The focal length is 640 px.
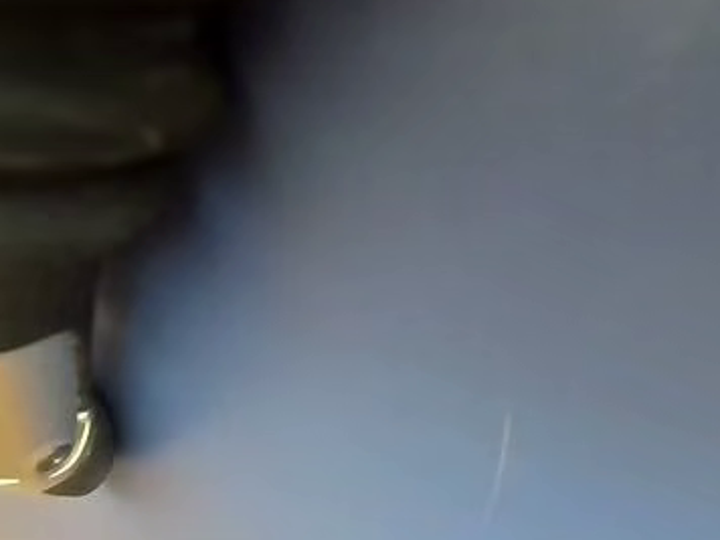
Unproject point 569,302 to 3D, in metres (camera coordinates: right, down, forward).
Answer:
(0.021, 0.003, 0.064)

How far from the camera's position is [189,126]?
0.071m

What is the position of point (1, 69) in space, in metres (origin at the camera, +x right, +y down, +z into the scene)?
(-0.034, -0.019, 0.061)

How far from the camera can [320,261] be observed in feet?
0.259

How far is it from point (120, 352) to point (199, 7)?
62 millimetres

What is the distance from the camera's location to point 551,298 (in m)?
0.064

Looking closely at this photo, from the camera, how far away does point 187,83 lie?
0.225 ft

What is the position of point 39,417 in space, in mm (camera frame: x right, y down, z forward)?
(-50, 23, 97)

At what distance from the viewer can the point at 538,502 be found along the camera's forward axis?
0.072 m

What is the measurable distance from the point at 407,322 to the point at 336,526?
3.8 cm

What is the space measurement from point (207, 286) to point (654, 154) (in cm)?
5.9

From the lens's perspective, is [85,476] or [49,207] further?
[85,476]

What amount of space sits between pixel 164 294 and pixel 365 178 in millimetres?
41

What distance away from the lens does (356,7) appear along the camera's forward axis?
0.199 feet

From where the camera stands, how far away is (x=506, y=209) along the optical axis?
6.3 centimetres

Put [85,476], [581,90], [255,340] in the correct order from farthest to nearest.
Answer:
1. [85,476]
2. [255,340]
3. [581,90]

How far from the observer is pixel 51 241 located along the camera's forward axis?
76mm

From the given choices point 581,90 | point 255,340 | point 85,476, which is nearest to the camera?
point 581,90

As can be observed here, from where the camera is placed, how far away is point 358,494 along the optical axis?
88mm

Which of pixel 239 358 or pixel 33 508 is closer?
pixel 239 358

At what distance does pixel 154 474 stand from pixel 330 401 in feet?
0.162

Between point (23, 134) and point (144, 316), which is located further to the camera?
point (144, 316)

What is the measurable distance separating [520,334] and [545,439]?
0.041 ft
